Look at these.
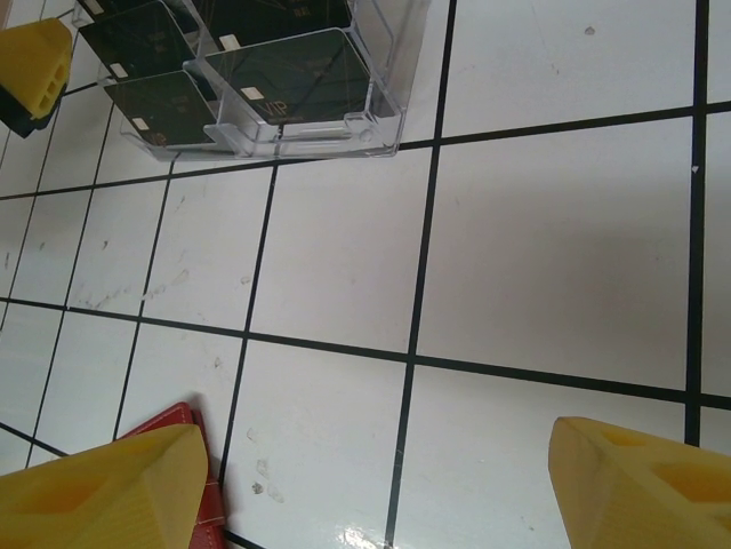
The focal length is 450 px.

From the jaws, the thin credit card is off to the left as seen in the photo.
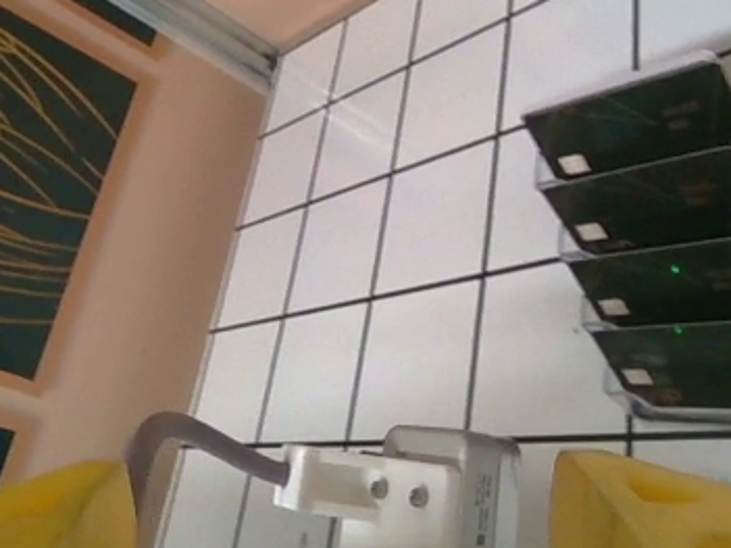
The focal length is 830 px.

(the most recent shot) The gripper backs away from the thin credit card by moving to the left.
